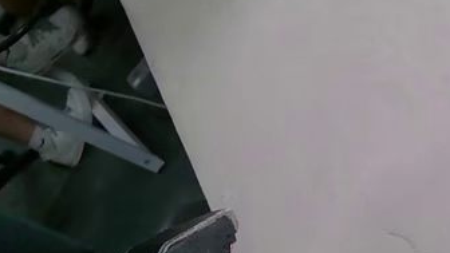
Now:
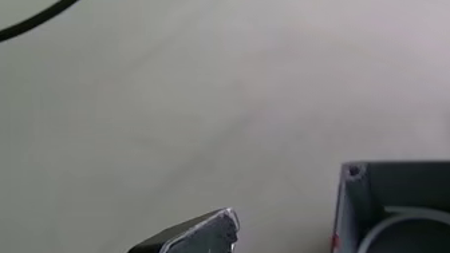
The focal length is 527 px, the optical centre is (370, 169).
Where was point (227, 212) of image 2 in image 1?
on the gripper
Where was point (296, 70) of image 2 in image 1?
out of view
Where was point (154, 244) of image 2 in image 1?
on the gripper
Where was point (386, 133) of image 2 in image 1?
out of view
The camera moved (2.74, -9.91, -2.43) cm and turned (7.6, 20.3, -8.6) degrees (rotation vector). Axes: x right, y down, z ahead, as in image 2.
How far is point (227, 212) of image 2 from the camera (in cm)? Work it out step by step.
Same point in image 1: it moves with the camera, so can't triangulate
Depth by eye: about 10.3 cm
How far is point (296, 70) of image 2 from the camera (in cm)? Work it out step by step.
Same point in image 1: out of view, so can't triangulate
Depth by eye: about 30.0 cm
